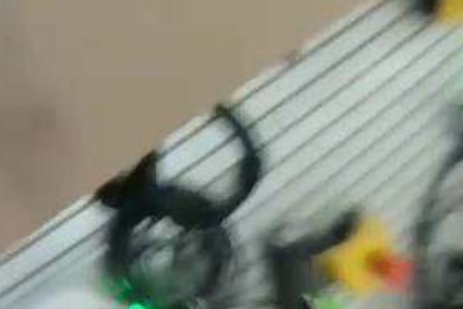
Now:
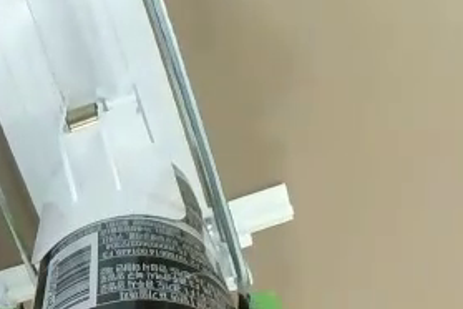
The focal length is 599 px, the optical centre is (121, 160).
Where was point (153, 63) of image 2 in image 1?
out of view
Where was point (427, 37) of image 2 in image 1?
out of view
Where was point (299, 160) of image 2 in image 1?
out of view
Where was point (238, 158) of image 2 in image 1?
out of view
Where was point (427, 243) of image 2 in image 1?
out of view
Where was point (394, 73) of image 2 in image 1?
out of view
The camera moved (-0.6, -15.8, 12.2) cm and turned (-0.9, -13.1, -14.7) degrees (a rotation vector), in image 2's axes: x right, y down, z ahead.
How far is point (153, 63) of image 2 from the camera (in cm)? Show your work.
Same point in image 1: out of view, so can't triangulate
Estimated depth: about 21.5 cm
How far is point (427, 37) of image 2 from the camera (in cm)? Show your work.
Same point in image 1: out of view, so can't triangulate
Estimated depth: about 22.0 cm
